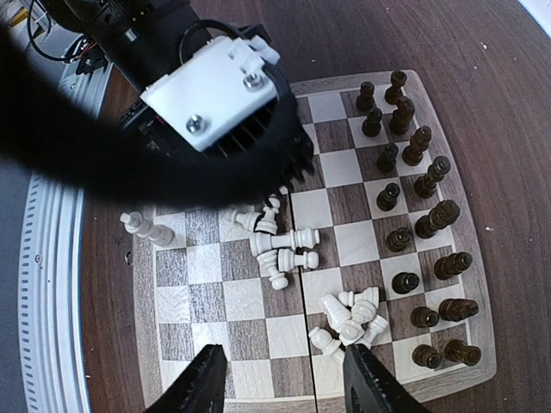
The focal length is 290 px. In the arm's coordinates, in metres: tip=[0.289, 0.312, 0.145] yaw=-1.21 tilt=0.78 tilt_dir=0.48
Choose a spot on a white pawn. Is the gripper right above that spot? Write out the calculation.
White pawn: pixel (289, 260)
Going straight down, the gripper lands at: (302, 335)
Offset right in the picture ≈ -0.007 m
Offset up in the picture ≈ 0.054 m
Picture right, in the arm's axes = (cos(yaw), sin(yaw)) = (cos(-1.21), sin(-1.21)) = (0.353, -0.936)
Picture up, in the arm's axes = (-sin(yaw), cos(yaw)) = (0.936, 0.353)
Move = offset right × picture right + offset up × picture up = -0.007 × (0.353, -0.936) + 0.054 × (0.936, 0.353) = (0.048, 0.026) m
New position = tip + move = (0.289, 0.312) + (0.048, 0.026) = (0.337, 0.338) m
Length of the move = √(0.048² + 0.026²) = 0.055 m
Lined up (within 0.02 m)? 0.055 ≥ 0.02, so no
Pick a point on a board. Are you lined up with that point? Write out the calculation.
Board: pixel (203, 292)
Going straight down, the gripper lands at: (302, 335)
Offset right in the picture ≈ -0.075 m
Offset up in the picture ≈ 0.030 m
Picture right, in the arm's axes = (cos(yaw), sin(yaw)) = (cos(-1.21), sin(-1.21)) = (0.353, -0.936)
Picture up, in the arm's axes = (-sin(yaw), cos(yaw)) = (0.936, 0.353)
Move = offset right × picture right + offset up × picture up = -0.075 × (0.353, -0.936) + 0.030 × (0.936, 0.353) = (0.002, 0.081) m
New position = tip + move = (0.289, 0.312) + (0.002, 0.081) = (0.291, 0.393) m
Length of the move = √(0.002² + 0.081²) = 0.081 m
Lined up (within 0.02 m)? 0.081 ≥ 0.02, so no
